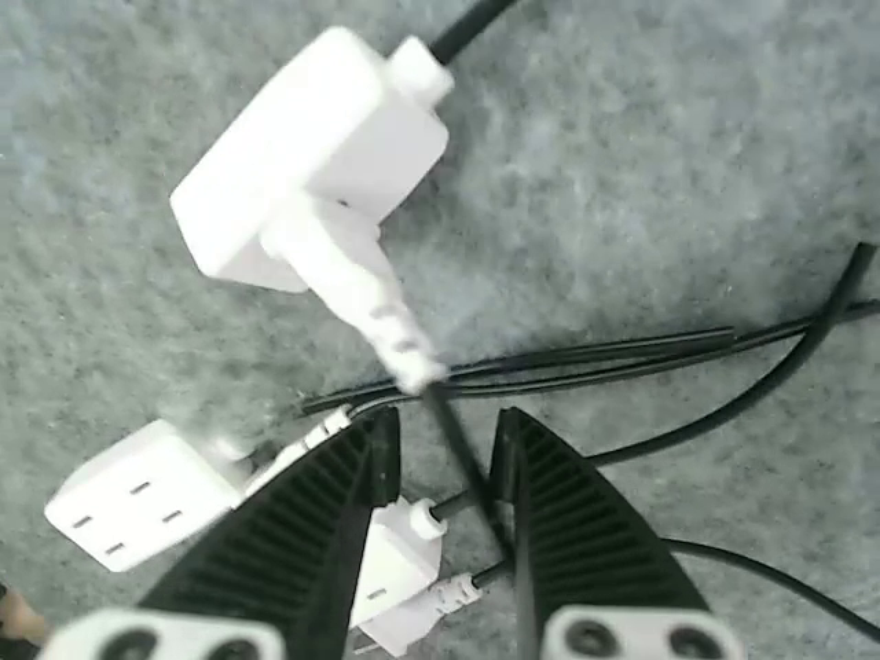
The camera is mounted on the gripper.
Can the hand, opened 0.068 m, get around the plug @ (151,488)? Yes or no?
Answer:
Yes
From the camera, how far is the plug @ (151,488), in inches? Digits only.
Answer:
6.5
